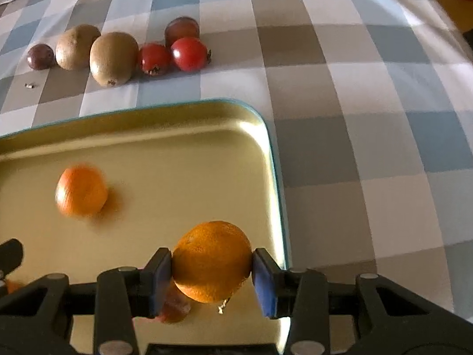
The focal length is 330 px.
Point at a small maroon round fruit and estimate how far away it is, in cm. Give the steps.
Pixel: (191, 56)
Opposite edges: (175, 64), (203, 44)
Apparent span = sqrt((203 - 175)^2 + (64 - 44)^2) = 34 px
Actual span: about 3.3 cm
Depth = focal length * actual span / apparent span = 330 * 3.3 / 34 = 32.0 cm
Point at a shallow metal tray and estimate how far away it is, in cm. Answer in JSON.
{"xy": [182, 166], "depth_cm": 26.8}
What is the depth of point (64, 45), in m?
0.312
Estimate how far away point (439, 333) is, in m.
0.052
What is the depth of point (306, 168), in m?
0.255
